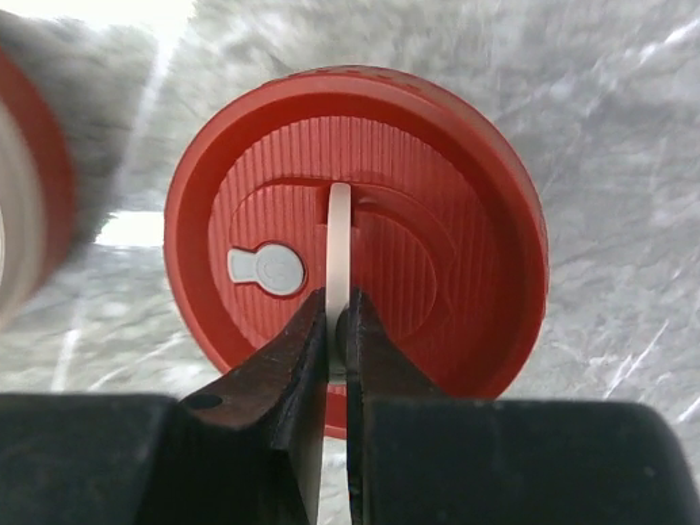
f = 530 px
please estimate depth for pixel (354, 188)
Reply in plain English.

Maybe 147mm.

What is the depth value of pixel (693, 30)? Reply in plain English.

191mm, roughly.

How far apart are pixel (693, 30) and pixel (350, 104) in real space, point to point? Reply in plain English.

About 146mm, straight-line.

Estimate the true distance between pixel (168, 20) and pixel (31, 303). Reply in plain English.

I get 119mm.

